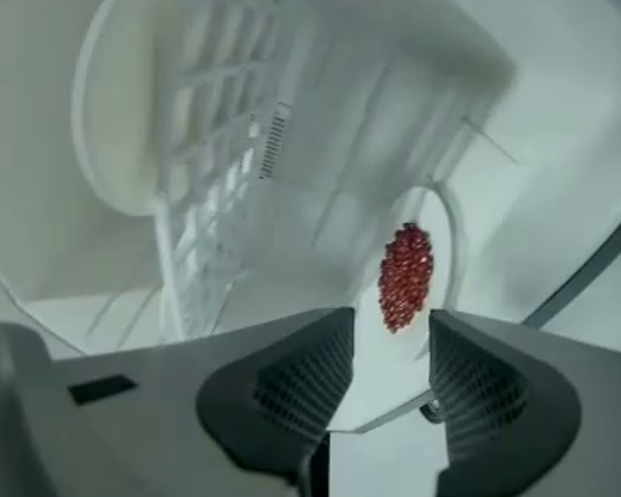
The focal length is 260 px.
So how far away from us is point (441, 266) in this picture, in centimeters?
16.6 centimeters.
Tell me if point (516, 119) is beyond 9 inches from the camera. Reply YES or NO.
NO.
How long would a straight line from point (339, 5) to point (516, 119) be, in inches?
7.2 inches.
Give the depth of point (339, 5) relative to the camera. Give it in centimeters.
16.5 centimeters.
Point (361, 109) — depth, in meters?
0.231 meters.
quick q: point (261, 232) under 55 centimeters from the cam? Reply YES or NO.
YES.
